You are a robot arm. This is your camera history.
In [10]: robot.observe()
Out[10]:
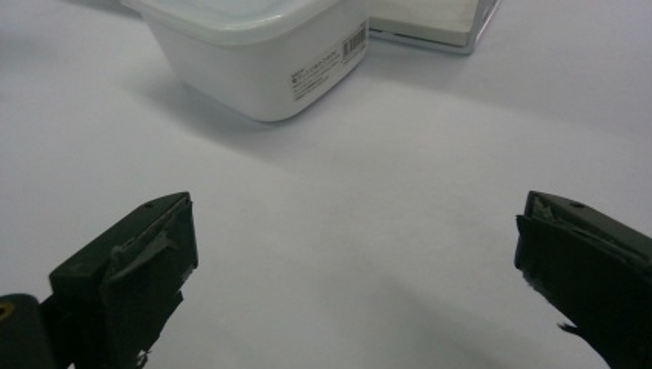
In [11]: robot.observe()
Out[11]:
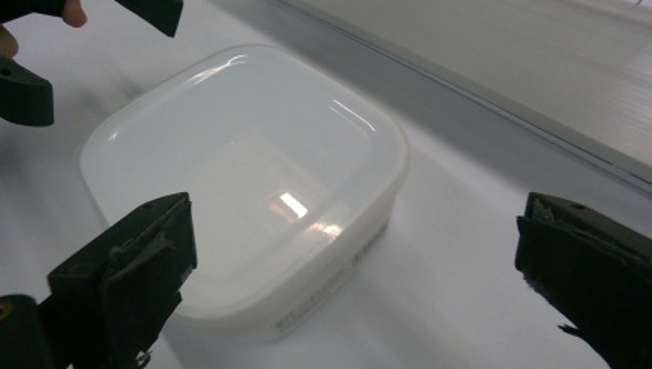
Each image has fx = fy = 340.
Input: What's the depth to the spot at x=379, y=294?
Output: 16.8 cm.
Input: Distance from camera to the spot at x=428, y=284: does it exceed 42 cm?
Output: No.
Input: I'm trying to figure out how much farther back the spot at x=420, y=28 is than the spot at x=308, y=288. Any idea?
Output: 9.7 cm.
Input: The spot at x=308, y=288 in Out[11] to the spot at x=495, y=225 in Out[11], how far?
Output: 10.8 cm.
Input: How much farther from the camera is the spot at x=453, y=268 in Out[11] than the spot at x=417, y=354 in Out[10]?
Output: 4.6 cm.
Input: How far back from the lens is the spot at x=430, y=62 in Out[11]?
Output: 24.5 cm.
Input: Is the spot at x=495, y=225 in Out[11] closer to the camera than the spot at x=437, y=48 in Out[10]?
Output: Yes.
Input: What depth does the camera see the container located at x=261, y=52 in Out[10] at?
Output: 16.4 cm.
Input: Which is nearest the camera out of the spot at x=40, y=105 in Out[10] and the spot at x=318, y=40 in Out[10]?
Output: The spot at x=318, y=40 in Out[10].
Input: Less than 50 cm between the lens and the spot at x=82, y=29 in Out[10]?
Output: Yes.
